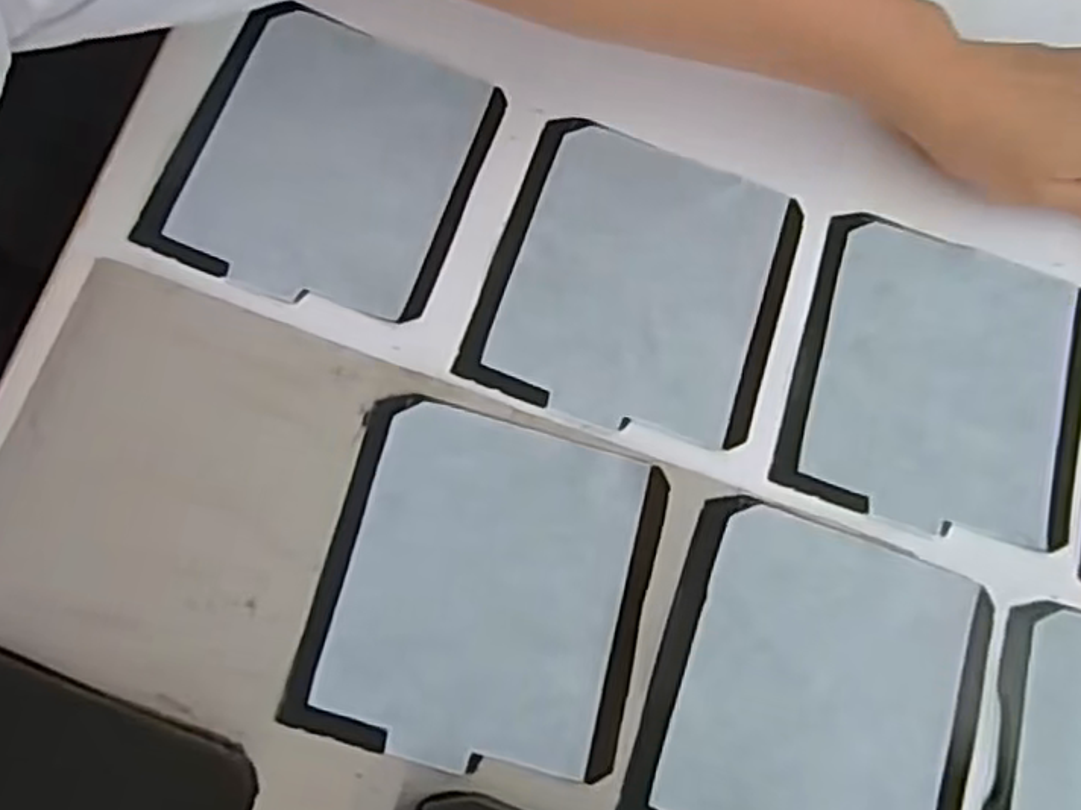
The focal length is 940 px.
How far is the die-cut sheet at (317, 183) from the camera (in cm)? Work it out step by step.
Edge pixels: (189, 124), (454, 231)
True span: about 12.8 cm
Apparent span = sqrt((454 - 189)^2 + (231 - 124)^2) = 286 px
Depth = focal length * true span / apparent span = 940 * 12.8 / 286 = 42.1 cm
